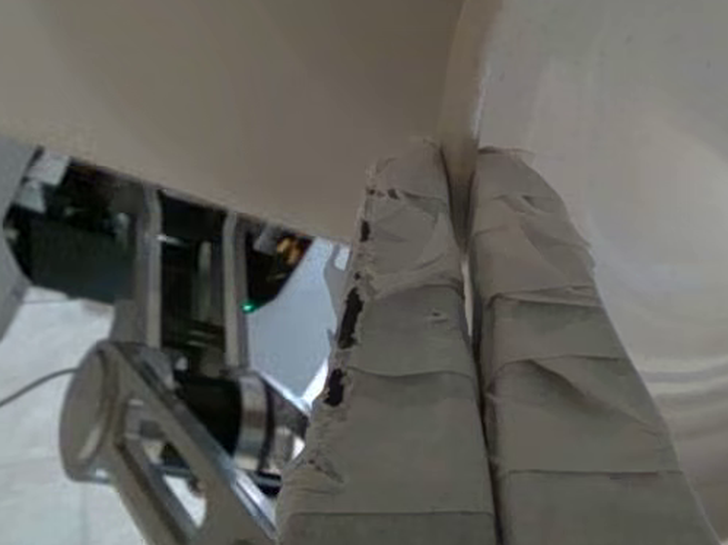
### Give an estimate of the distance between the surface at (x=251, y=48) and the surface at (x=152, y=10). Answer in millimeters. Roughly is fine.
22 millimeters

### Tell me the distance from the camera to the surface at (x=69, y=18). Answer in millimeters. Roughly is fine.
179 millimeters

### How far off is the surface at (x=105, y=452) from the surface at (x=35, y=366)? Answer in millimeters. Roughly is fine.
680 millimeters

